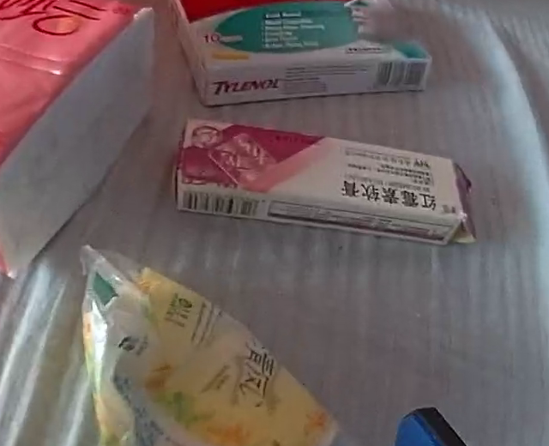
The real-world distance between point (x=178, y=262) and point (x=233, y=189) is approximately 1.1 inches.
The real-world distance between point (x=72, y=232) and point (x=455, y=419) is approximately 5.4 inches.
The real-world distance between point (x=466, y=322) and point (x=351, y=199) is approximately 2.3 inches.
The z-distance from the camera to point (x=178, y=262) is 6.5 inches.
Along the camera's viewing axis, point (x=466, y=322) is 6.7 inches out.
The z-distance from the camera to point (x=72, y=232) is 6.4 inches.
